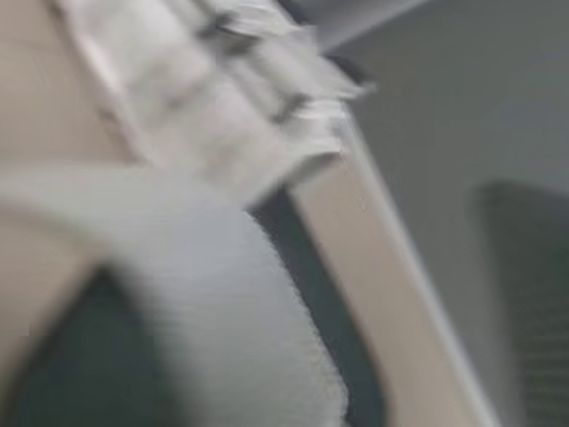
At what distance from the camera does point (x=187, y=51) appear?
26.9 centimeters
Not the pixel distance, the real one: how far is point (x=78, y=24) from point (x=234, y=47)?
5.4 centimeters
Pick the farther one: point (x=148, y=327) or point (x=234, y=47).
point (x=234, y=47)
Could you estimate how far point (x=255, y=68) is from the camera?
27.3 centimeters
